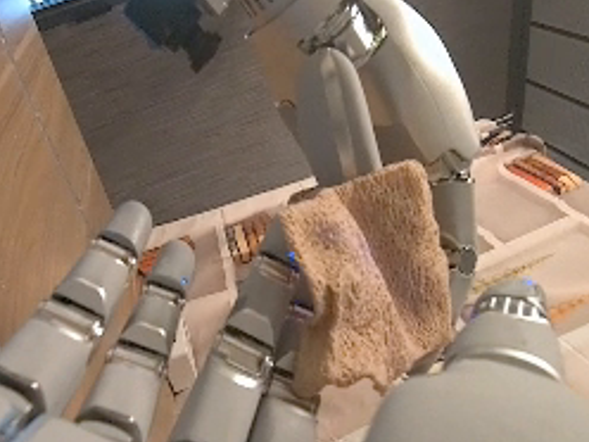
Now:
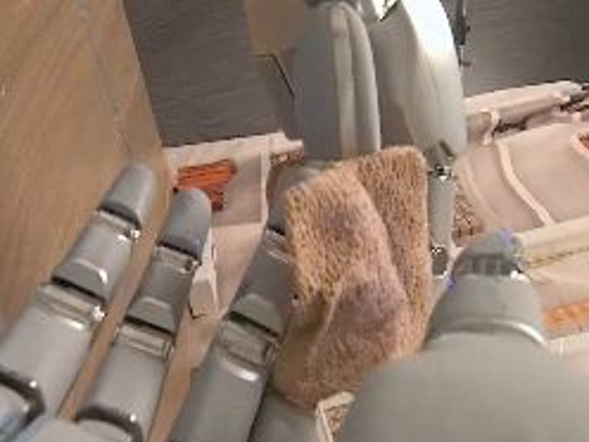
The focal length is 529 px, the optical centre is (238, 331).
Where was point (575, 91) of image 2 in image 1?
[491, 127]
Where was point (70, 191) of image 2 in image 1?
[50, 275]
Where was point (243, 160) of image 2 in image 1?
[199, 235]
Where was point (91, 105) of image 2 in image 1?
[56, 196]
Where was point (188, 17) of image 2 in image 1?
[123, 117]
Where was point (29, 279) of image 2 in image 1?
hidden
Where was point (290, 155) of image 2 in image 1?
[244, 224]
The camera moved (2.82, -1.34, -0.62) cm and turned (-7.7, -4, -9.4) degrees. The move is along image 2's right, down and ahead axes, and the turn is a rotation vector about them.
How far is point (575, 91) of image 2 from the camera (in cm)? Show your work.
Match in image 1: (491, 127)
Lens distortion: small, but non-square pixels can throw off triangulation
Estimated depth ~ 109.6 cm
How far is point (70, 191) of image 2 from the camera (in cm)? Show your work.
Match in image 1: (50, 275)
Lens distortion: small, but non-square pixels can throw off triangulation
Estimated depth ~ 43.8 cm
